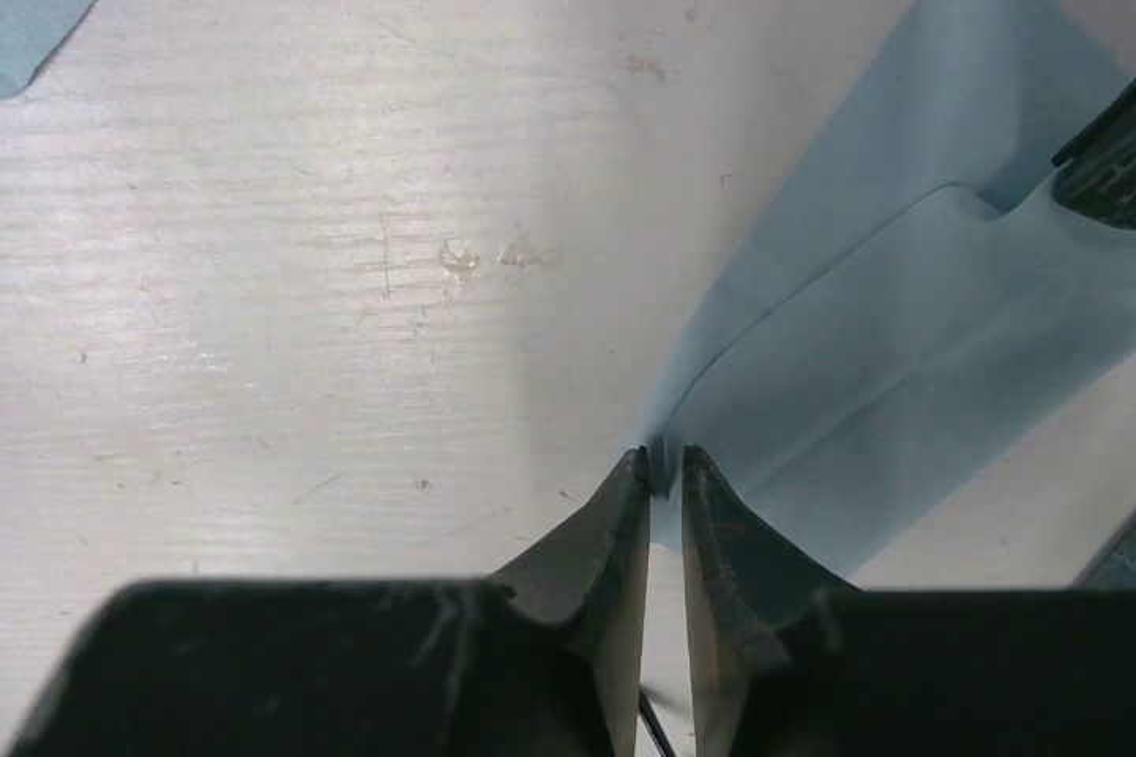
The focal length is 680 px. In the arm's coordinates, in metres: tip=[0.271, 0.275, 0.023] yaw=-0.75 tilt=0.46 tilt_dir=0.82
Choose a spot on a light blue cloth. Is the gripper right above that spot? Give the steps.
Light blue cloth: pixel (922, 306)
Where the gripper would land: (664, 454)
Offset right in the picture ≈ 0.053 m
Offset up in the picture ≈ 0.036 m
Picture right, in the arm's axes = (cos(yaw), sin(yaw)) = (cos(-0.75), sin(-0.75)) = (0.732, -0.682)
Picture up, in the arm's axes = (-sin(yaw), cos(yaw)) = (0.682, 0.732)
Move = offset right * picture right + offset up * picture up = 0.053 * (0.732, -0.682) + 0.036 * (0.682, 0.732) = (0.063, -0.010) m
Goal = tip + move = (0.271, 0.275) + (0.063, -0.010) = (0.334, 0.265) m
Distance to move = sqrt(0.063^2 + (-0.010)^2) = 0.064 m
Lined up (within 0.02 m)? 0.064 >= 0.02, so no
